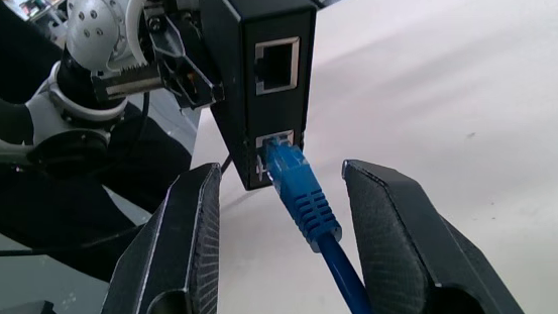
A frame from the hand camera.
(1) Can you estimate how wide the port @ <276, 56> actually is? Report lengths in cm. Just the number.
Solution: 1.2
